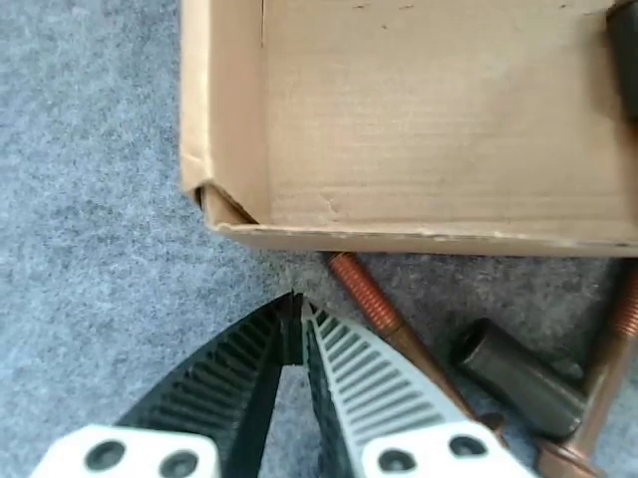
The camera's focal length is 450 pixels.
The black sleeve has a width of 15 millimetres.
